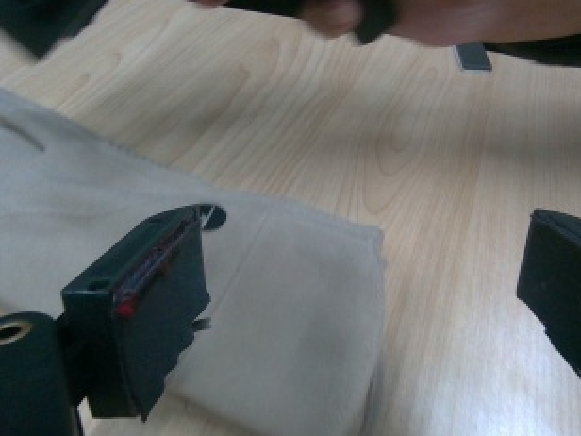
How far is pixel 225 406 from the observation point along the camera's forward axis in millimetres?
146

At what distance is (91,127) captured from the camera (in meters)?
0.261

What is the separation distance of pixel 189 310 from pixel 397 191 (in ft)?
0.480

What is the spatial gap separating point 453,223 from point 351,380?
0.093 m

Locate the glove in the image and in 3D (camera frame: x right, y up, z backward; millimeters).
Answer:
[268, 297], at (-9, -33, -174)

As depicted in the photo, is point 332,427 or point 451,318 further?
point 451,318

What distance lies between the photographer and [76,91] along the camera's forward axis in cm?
28.9

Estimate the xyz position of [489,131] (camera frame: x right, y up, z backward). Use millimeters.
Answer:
(122, 53, -240)

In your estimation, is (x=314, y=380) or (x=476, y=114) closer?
(x=314, y=380)

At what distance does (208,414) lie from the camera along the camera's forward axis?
145mm

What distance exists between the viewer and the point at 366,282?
176mm

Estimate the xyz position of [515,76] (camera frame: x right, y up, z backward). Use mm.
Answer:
(160, 101, -278)

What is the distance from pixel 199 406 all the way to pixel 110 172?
0.133m

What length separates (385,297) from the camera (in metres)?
0.171

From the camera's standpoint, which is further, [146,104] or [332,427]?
[146,104]

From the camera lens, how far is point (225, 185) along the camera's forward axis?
22.0cm

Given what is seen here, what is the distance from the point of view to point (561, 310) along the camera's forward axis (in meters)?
0.081

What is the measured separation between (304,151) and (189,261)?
15.4cm
